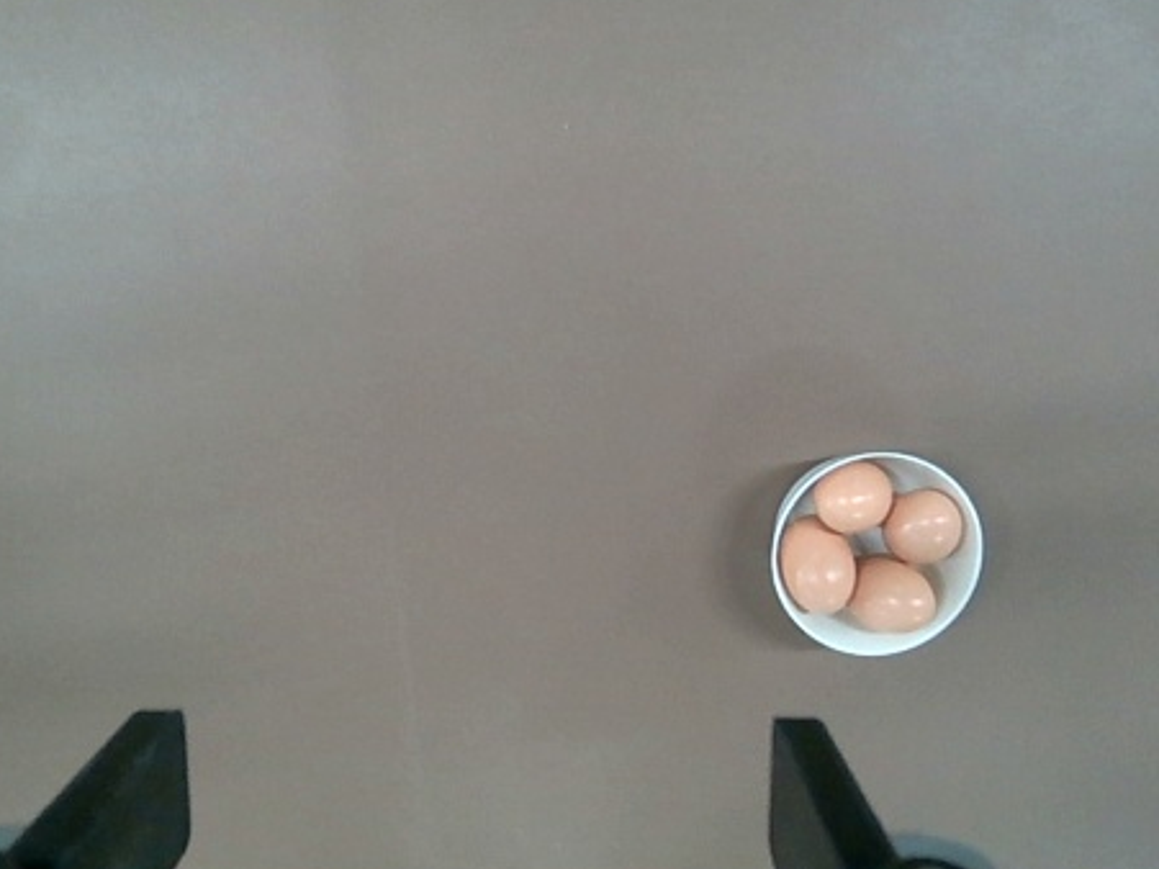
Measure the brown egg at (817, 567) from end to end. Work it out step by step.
Actual span ≈ 5.0 cm
Edge pixels: (817, 520), (817, 610)
Span in pixels = 610 − 520 = 90 px
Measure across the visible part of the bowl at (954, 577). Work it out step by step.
Actual span ≈ 11.4 cm
Edge pixels: (877, 453), (877, 654)
Span in pixels = 654 − 453 = 201 px
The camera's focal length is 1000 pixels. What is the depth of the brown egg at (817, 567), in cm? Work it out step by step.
Distance from the camera = focal length × actual span ÷ span in pixels = 1000 × 5.0 ÷ 90 = 55.6 cm
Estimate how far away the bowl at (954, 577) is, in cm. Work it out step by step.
Distance from the camera = focal length × actual span ÷ span in pixels = 1000 × 11.4 ÷ 201 = 56.7 cm
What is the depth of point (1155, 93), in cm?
55.7
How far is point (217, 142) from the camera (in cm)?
56.5
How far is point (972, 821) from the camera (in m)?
0.622
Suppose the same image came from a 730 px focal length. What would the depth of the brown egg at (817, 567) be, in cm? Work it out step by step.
Distance from the camera = focal length × actual span ÷ span in pixels = 730 × 5.0 ÷ 90 = 40.6 cm
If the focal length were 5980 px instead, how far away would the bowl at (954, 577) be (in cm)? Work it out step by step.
Distance from the camera = focal length × actual span ÷ span in pixels = 5980 × 11.4 ÷ 201 = 339.2 cm
